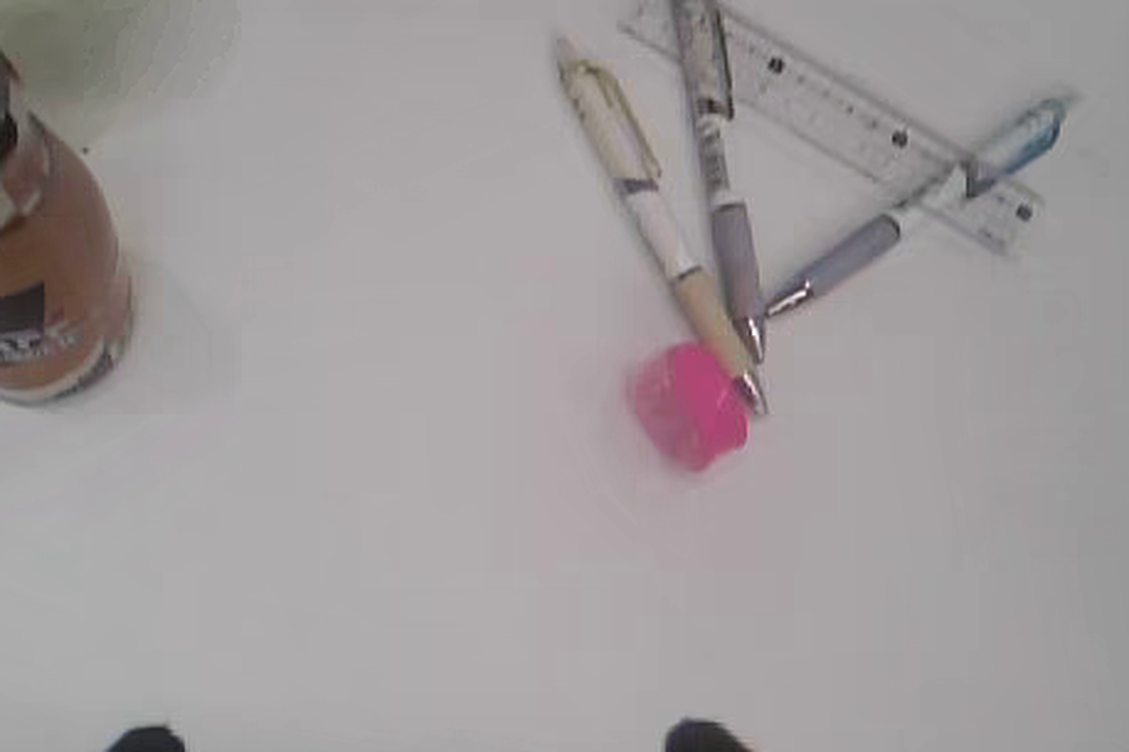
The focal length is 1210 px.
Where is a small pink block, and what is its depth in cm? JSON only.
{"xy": [686, 403], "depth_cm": 36.8}
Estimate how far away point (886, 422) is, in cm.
40.9
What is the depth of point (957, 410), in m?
0.413
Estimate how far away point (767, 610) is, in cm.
39.2
